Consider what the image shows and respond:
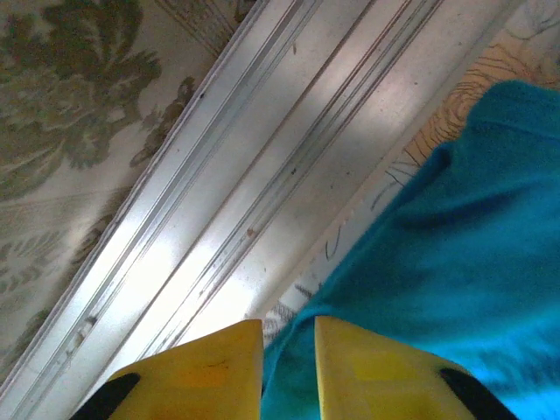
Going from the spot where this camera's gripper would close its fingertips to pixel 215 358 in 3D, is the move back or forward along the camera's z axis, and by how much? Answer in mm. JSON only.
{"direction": "back", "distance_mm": 22}

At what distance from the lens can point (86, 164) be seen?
0.121m

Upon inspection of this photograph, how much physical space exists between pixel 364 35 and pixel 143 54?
0.072 metres

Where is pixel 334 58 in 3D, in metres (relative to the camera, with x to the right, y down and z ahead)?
(0.018, -0.053, 0.119)

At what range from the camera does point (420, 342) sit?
0.098 m

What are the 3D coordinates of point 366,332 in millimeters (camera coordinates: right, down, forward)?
(20, 29, 80)

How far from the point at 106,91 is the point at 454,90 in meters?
0.107

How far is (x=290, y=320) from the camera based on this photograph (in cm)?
12.0

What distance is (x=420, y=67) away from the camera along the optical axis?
0.349 feet

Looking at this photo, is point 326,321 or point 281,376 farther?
point 281,376

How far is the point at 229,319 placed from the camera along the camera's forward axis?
0.457 feet

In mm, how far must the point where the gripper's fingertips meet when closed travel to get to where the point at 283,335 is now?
28

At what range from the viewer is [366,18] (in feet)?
0.366

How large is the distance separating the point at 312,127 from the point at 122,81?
2.54 inches

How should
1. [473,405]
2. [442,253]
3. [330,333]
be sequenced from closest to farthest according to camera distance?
[473,405] → [330,333] → [442,253]

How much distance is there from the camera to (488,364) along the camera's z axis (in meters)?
0.093

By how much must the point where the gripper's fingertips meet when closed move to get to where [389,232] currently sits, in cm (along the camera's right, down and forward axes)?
(3.1, -2.8, 1.2)

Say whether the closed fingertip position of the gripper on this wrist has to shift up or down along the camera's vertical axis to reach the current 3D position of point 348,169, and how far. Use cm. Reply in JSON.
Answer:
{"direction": "up", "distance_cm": 4.9}

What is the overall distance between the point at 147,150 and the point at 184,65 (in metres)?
0.044

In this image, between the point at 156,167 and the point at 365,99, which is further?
the point at 156,167

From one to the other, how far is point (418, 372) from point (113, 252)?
0.154m

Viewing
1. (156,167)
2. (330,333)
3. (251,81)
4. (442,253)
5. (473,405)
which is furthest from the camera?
(156,167)

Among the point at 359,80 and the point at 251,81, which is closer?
the point at 359,80

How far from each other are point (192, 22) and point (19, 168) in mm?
73

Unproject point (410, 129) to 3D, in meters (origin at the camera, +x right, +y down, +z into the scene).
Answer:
(0.040, -0.025, 0.107)

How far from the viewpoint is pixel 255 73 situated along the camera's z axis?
0.452ft

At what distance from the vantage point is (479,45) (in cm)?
10.0
